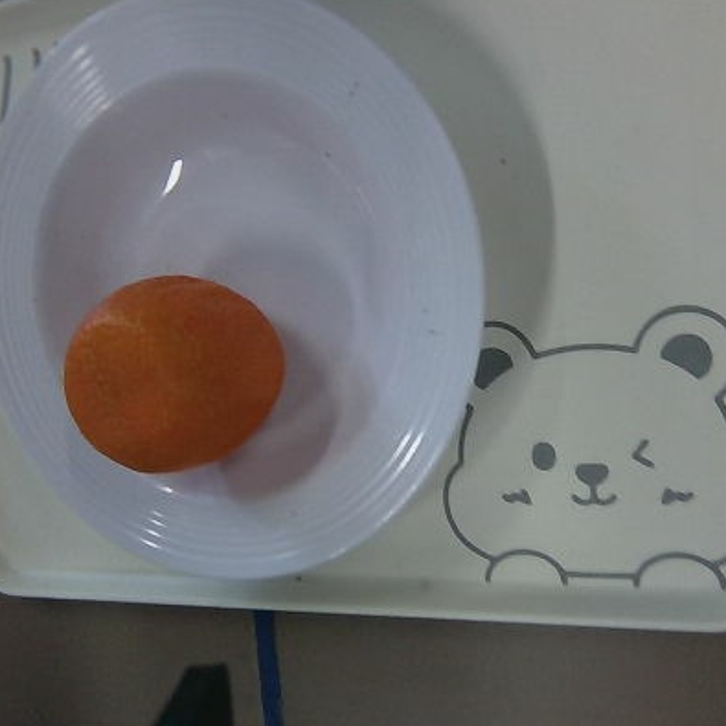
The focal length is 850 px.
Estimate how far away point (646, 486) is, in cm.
30.2
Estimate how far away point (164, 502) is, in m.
0.353
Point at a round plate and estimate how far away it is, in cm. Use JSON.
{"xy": [212, 131], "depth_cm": 34.1}
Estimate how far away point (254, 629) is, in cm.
37.5
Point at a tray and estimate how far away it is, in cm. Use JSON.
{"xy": [600, 68], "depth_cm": 29.2}
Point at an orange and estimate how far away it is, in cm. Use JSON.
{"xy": [175, 361], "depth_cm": 29.1}
